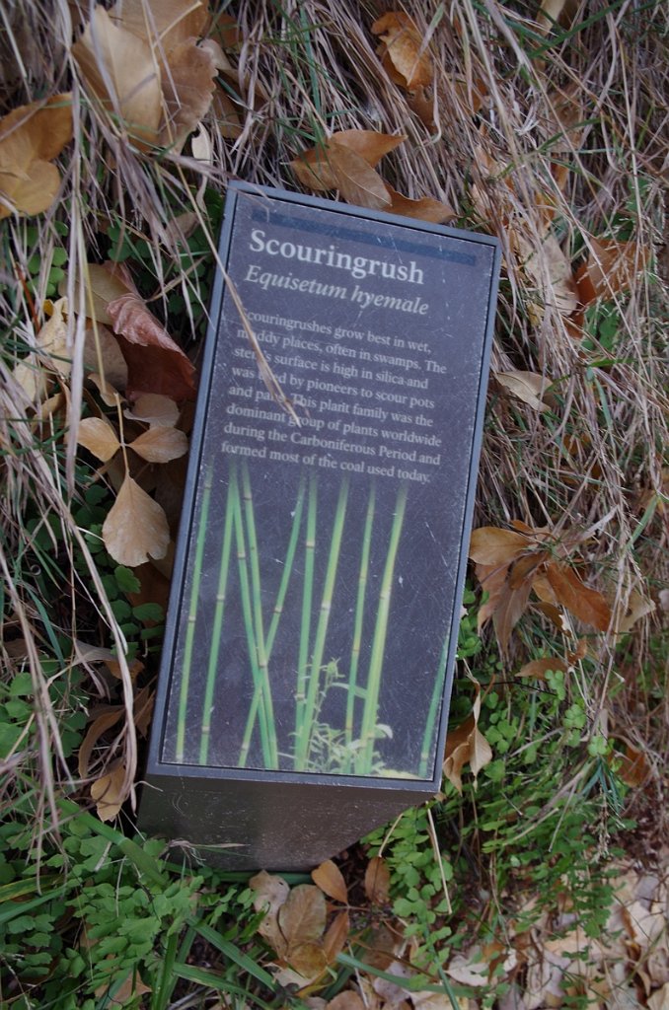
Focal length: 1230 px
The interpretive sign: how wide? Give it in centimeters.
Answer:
9.8 centimetres
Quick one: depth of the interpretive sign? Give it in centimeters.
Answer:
43.7 centimetres
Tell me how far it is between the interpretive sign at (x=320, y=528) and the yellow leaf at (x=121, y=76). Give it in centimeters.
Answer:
17.2 centimetres
